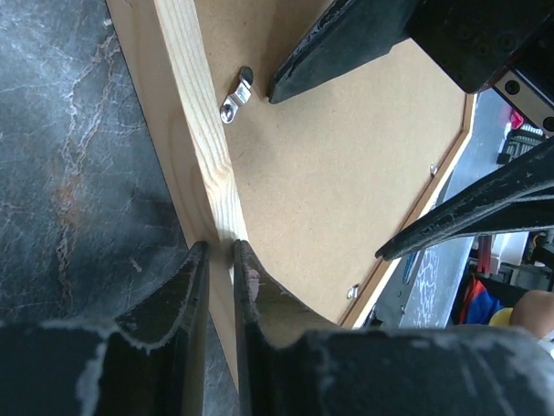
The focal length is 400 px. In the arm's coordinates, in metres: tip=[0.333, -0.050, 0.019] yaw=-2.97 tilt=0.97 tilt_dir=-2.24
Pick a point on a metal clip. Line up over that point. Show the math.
Metal clip: at (236, 99)
Going straight down, the gripper lands at: (199, 242)
Gap right in the image ~ 0.018 m
Gap up in the image ~ 0.055 m
Image right, in the arm's axes = (cos(yaw), sin(yaw)) = (cos(-2.97), sin(-2.97)) = (-0.985, -0.171)
Image up, in the arm's axes = (-sin(yaw), cos(yaw)) = (0.171, -0.985)
Move = gap right * image right + gap up * image up = 0.018 * (-0.985, -0.171) + 0.055 * (0.171, -0.985) = (-0.008, -0.057) m
Goal = tip + move = (0.333, -0.050) + (-0.008, -0.057) = (0.325, -0.107) m
Distance to move = sqrt((-0.008)**2 + (-0.057)**2) = 0.058 m
Lined up before moving (within 0.02 m)? 0.058 >= 0.02, so no
